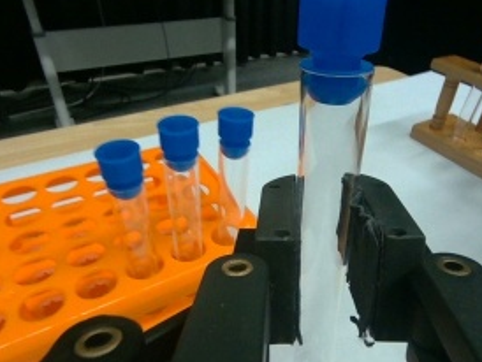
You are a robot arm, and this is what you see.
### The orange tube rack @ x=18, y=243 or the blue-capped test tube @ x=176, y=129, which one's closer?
The nearer one is the blue-capped test tube.

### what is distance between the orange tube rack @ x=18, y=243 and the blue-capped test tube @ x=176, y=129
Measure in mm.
Roughly 116 millimeters.

